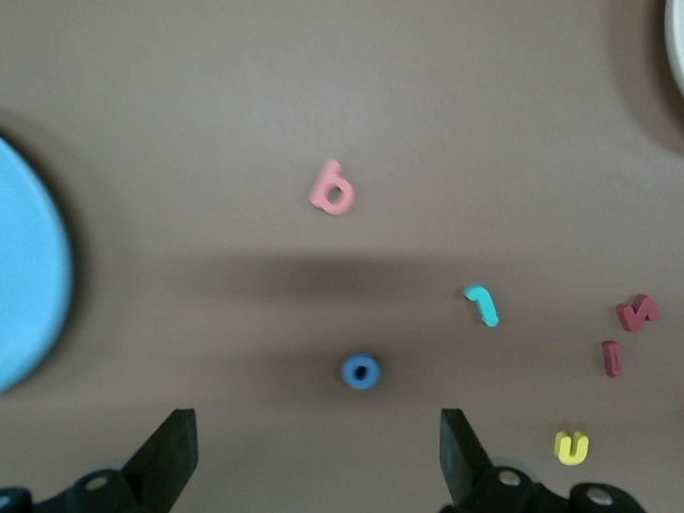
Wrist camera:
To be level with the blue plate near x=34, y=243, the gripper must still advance 0.108m.
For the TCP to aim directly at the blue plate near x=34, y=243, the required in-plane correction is 0.191m to the left and 0.065m up.
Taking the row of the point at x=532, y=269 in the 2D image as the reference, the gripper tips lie below it.
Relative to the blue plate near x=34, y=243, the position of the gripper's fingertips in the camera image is lower.
